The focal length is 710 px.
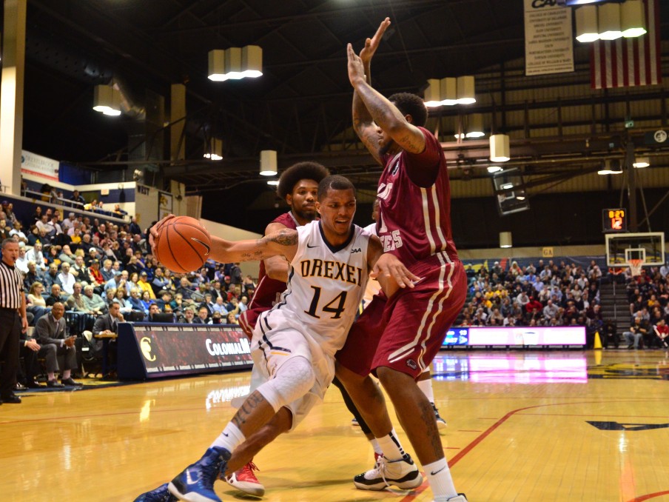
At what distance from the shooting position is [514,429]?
5724mm

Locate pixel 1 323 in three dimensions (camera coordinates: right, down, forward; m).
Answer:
(-3.75, 0.82, 8.00)

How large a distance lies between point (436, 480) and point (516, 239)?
1254 inches

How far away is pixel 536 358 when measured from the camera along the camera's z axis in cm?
1906

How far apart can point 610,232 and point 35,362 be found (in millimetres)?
18088

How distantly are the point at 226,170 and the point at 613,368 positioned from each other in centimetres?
1584

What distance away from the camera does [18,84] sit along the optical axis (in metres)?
18.6

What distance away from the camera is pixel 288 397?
3222 millimetres

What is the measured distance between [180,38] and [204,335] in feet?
42.1

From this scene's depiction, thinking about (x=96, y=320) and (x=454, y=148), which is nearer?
(x=96, y=320)

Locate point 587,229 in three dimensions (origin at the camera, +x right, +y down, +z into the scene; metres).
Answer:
(11.59, -0.97, 32.45)

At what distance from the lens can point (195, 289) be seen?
19.5 meters

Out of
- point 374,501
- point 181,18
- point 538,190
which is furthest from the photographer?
point 538,190

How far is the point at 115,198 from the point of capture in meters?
24.8

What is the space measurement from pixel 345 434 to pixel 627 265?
17.6 metres

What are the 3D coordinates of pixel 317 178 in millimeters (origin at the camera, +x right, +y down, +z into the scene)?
(-109, -451, 4434)

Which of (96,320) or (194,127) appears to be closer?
(96,320)

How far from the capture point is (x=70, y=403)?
8247 millimetres

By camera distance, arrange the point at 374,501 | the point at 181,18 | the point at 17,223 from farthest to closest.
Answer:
1. the point at 181,18
2. the point at 17,223
3. the point at 374,501

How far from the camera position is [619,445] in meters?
4.86

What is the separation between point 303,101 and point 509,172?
8425 millimetres

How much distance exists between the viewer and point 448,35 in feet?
79.3

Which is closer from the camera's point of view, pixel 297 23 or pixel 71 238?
pixel 71 238
